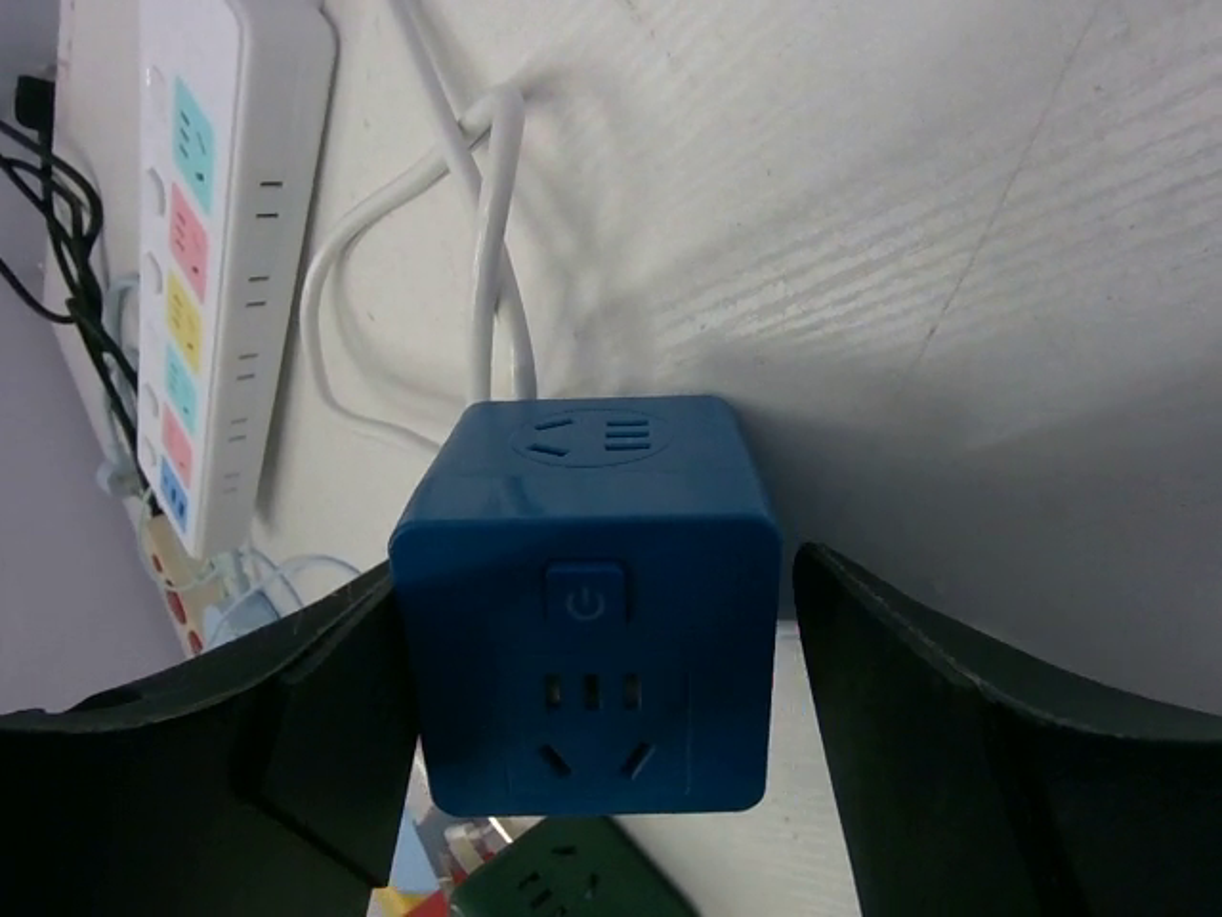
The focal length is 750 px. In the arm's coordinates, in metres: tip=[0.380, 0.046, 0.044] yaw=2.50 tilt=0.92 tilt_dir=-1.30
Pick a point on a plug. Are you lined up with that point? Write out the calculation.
Plug: at (587, 545)
Spot straight below the gripper: (728, 511)
Error right in the image ≈ 0.024 m (measured in the arm's xy plane; from this camera angle, the point appears left of the landing spot)
Error up in the image ≈ 0.022 m (measured in the arm's xy plane; from this camera angle, the point appears below the landing spot)
Image right, in the arm's axes = (cos(yaw), sin(yaw)) = (cos(2.50), sin(2.50)) = (-0.801, 0.598)
Image up, in the arm's axes = (-sin(yaw), cos(yaw)) = (-0.598, -0.801)
Move = error right · image right + error up · image up = 0.024 · (-0.801, 0.598) + 0.022 · (-0.598, -0.801) = (-0.032, -0.003) m
Goal = tip + move = (0.380, 0.046) + (-0.032, -0.003) = (0.348, 0.043) m
Length of the move = √((-0.032)² + (-0.003)²) = 0.032 m
Lined up (within 0.02 m)? 0.032 ≥ 0.02, so no
